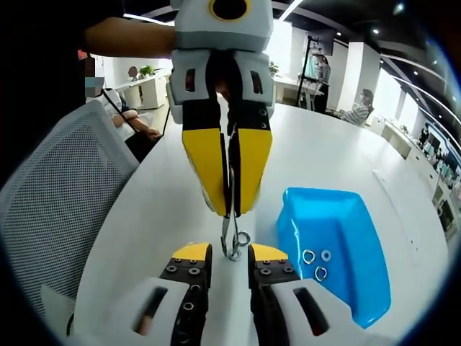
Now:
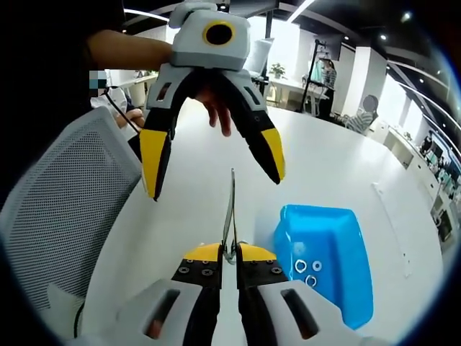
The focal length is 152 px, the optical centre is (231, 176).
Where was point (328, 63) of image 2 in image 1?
[322, 59]
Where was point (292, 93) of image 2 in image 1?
[286, 90]
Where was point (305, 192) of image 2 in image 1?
[307, 180]
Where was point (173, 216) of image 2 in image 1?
[168, 208]
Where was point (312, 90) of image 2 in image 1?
[307, 86]
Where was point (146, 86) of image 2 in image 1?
[141, 89]
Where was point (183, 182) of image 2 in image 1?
[178, 173]
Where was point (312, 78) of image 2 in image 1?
[306, 75]
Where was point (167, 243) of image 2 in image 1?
[161, 237]
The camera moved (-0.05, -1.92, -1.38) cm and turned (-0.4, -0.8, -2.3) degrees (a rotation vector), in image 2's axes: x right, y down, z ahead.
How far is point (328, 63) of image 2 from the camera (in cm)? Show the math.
Same point in image 1: (322, 59)
Lens distortion: too large to triangulate
Estimated depth: about 135.7 cm
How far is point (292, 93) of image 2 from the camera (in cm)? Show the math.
Same point in image 1: (286, 90)
Lens distortion: too large to triangulate
Estimated depth: about 232.3 cm
